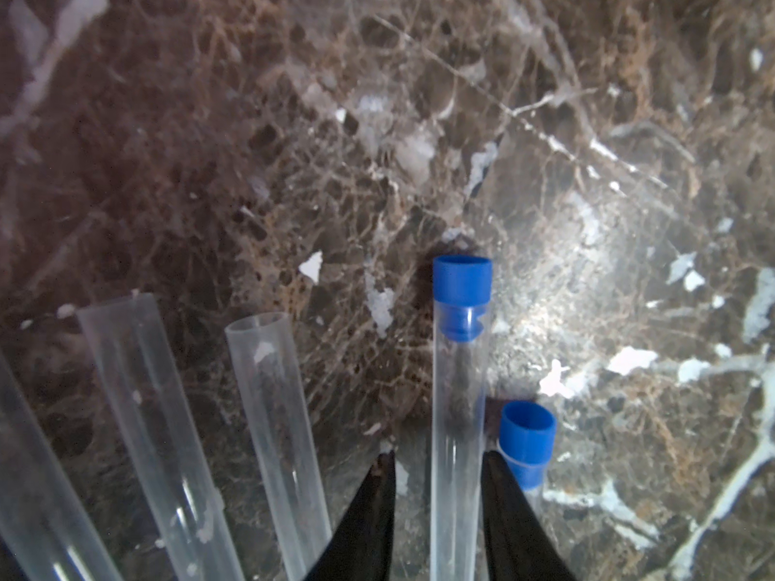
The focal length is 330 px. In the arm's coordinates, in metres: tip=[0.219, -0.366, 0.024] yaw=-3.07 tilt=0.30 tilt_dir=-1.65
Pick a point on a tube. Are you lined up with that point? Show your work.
Tube: pixel (123, 329)
Spot straight below the gripper: (434, 449)
Gap right in the picture ≈ -0.089 m
Gap up in the picture ≈ 0.038 m
Picture right, in the arm's axes = (cos(yaw), sin(yaw)) = (cos(-3.07), sin(-3.07)) = (-0.997, -0.072)
Picture up, in the arm's axes = (-sin(yaw), cos(yaw)) = (0.072, -0.997)
Move = gap right × picture right + gap up × picture up = -0.089 × (-0.997, -0.072) + 0.038 × (0.072, -0.997) = (0.091, -0.031) m
New position = tip + move = (0.219, -0.366) + (0.091, -0.031) = (0.310, -0.397) m
Length of the move = √(0.091² + (-0.031)²) = 0.096 m
Lined up (within 0.02 m)? 0.096 ≥ 0.02, so no
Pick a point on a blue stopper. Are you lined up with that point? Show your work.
Blue stopper: pixel (527, 422)
Spot straight below the gripper: (434, 449)
Gap right in the picture ≈ 0.025 m
Gap up in the picture ≈ 0.014 m
Picture right, in the arm's axes = (cos(yaw), sin(yaw)) = (cos(-3.07), sin(-3.07)) = (-0.997, -0.072)
Picture up, in the arm's axes = (-sin(yaw), cos(yaw)) = (0.072, -0.997)
Move = gap right × picture right + gap up × picture up = 0.025 × (-0.997, -0.072) + 0.014 × (0.072, -0.997) = (-0.024, -0.016) m
New position = tip + move = (0.219, -0.366) + (-0.024, -0.016) = (0.195, -0.382) m
Length of the move = √((-0.024)² + (-0.016)²) = 0.029 m
Lined up (within 0.02 m)? 0.029 ≥ 0.02, so no
